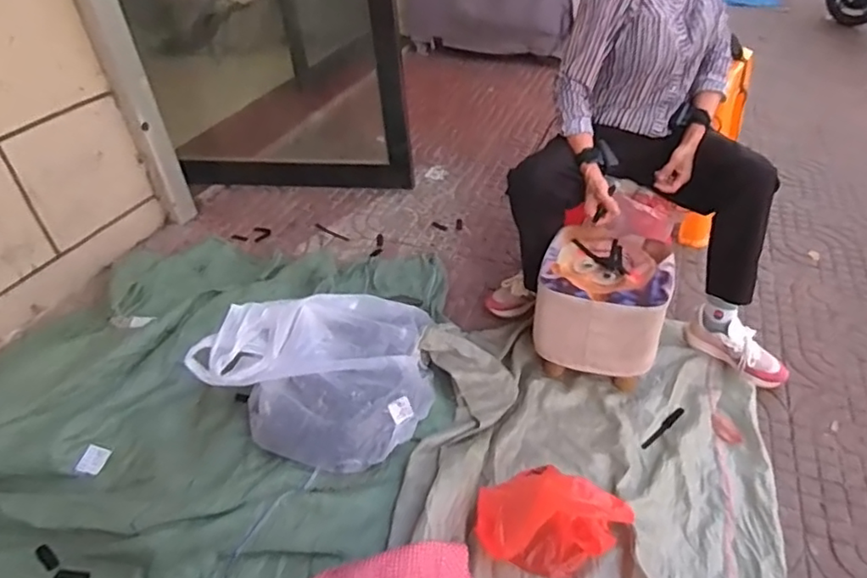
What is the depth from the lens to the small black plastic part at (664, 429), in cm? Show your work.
Edge pixels: (642, 449), (683, 408)
Physical span across the view: about 11.6 cm
Span in pixels = sqrt((683 - 642)^2 + (449 - 408)^2) = 58 px
Focal length: about 600 px
Distance = focal length * physical span / span in pixels = 600 * 11.6 / 58 = 120.0 cm
